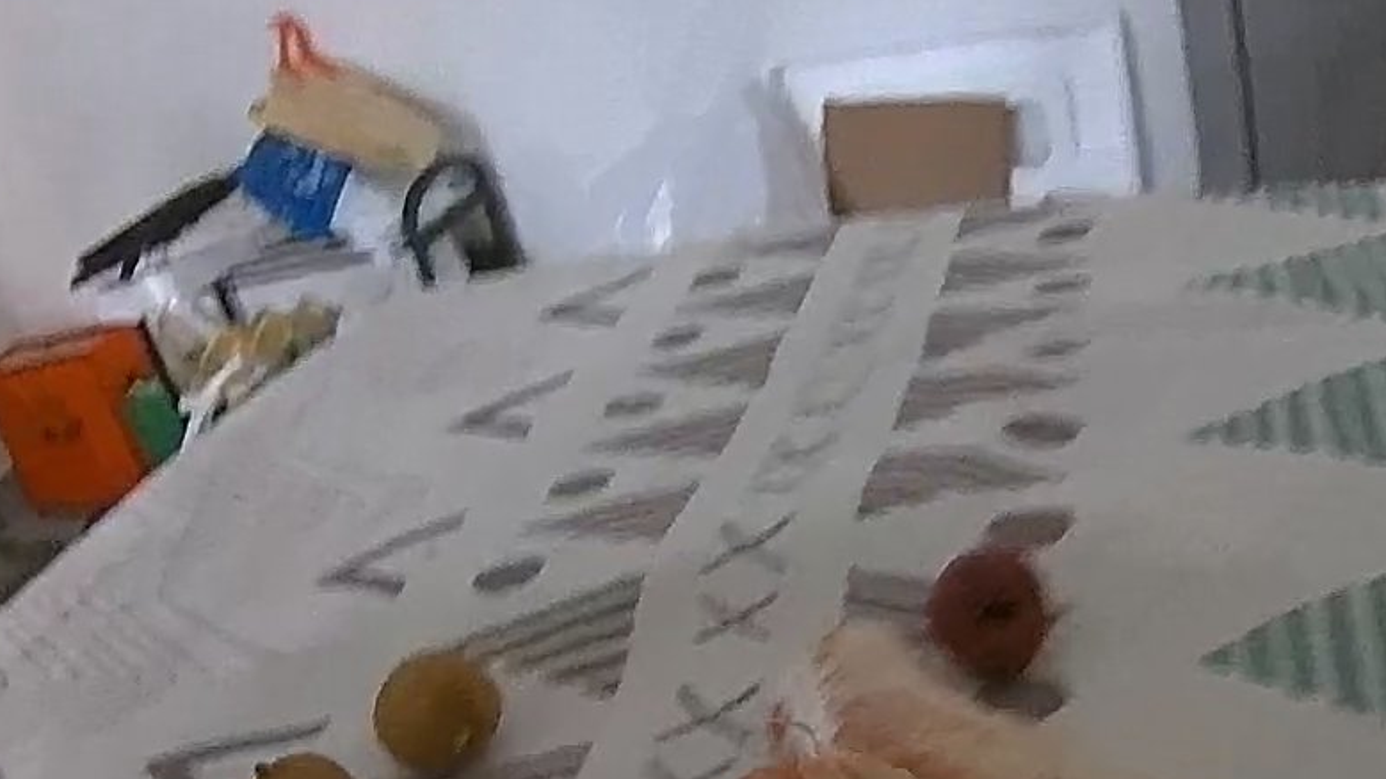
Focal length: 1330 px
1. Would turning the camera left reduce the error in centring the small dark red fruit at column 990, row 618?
no
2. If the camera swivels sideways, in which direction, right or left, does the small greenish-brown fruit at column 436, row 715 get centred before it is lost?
left
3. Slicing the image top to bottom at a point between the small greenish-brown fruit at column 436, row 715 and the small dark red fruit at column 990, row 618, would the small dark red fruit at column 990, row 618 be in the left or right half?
right
